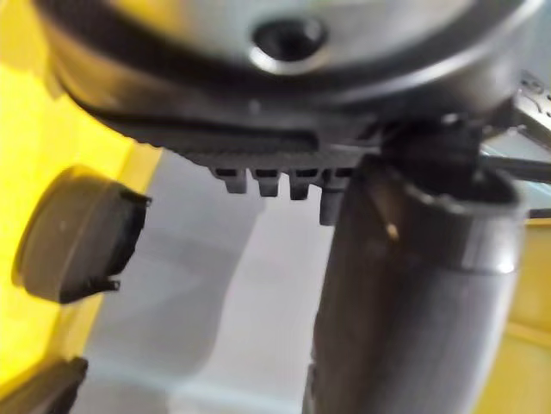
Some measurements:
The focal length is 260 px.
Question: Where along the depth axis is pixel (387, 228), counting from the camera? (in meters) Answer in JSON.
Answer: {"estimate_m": 0.052}

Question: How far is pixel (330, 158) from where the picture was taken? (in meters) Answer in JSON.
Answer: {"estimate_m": 0.067}

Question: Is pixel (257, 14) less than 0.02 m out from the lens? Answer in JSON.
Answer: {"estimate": false}

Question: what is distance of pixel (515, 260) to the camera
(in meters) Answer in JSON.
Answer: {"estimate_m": 0.044}

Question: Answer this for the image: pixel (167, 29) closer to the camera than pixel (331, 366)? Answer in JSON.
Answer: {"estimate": true}

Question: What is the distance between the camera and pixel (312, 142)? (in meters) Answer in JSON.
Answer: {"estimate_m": 0.058}

